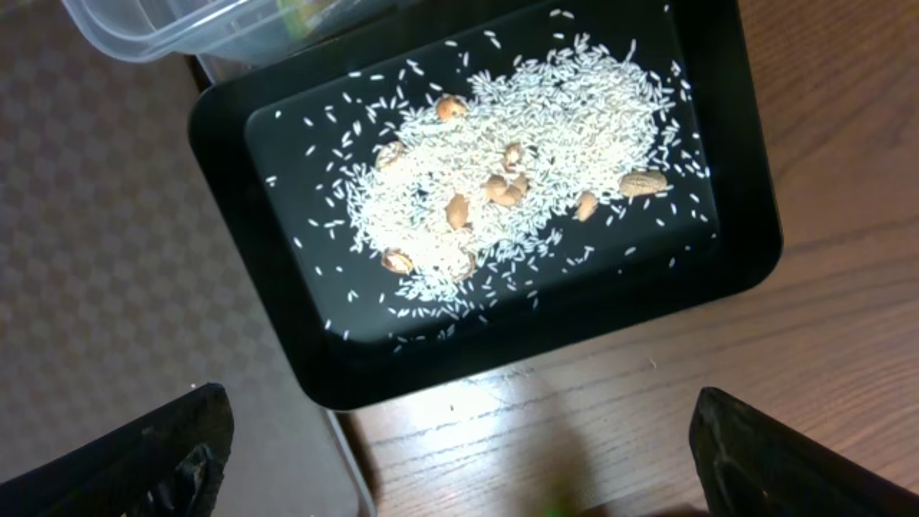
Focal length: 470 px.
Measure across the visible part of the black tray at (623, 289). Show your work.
Real size: about 27.5 cm
Edges: (240, 252), (753, 94)
Size in pixels = sqrt((753 - 240)^2 + (252 - 94)^2) = 537 px
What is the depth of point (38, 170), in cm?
27.7
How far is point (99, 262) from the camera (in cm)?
28.9
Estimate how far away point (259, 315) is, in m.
0.29
